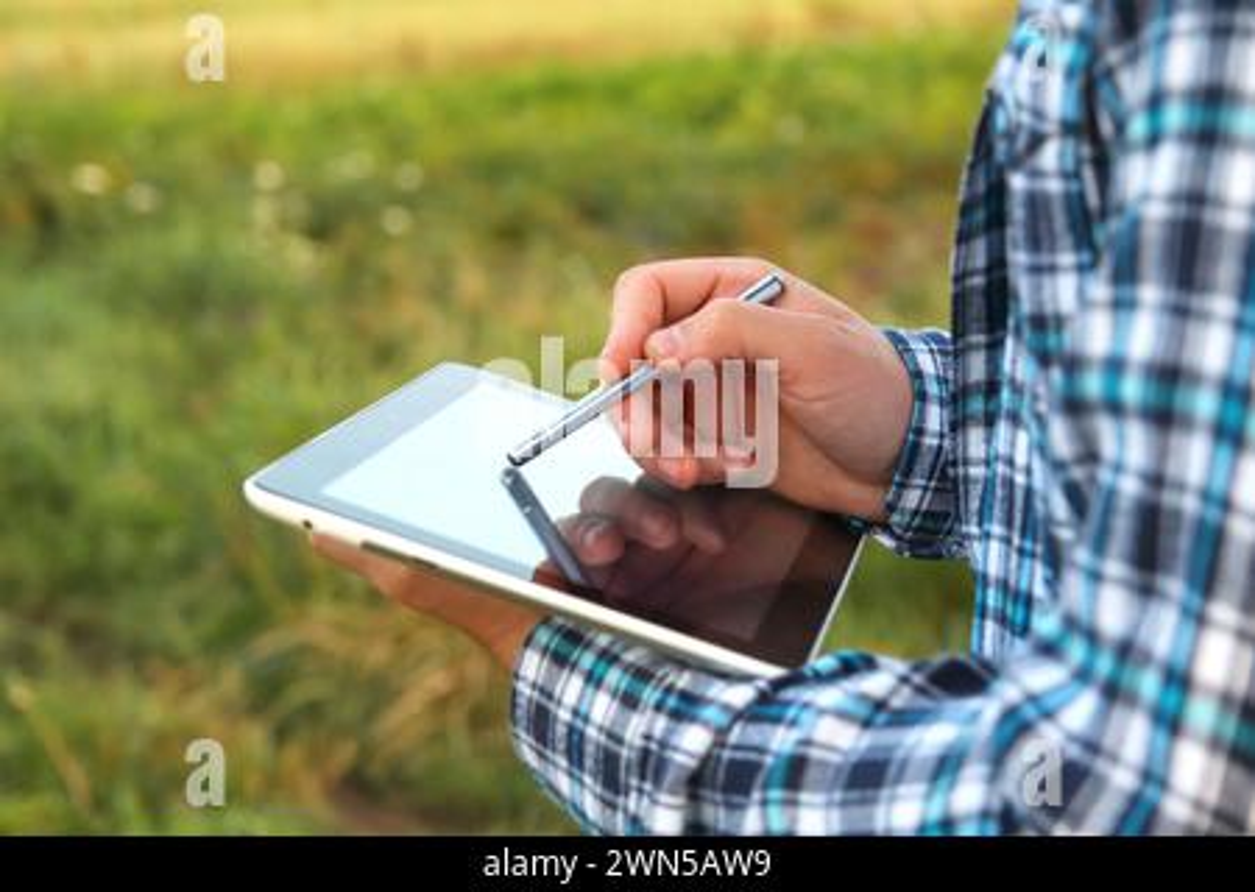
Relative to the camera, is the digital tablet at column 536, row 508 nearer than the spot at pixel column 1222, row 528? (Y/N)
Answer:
N
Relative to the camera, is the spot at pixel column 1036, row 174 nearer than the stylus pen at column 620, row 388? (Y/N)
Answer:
Y
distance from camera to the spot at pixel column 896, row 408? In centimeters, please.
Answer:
Roughly 94.1 cm.
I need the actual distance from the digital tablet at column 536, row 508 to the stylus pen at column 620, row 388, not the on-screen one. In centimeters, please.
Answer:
About 5.8 cm, straight-line.
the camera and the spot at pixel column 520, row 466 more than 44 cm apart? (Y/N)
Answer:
Y
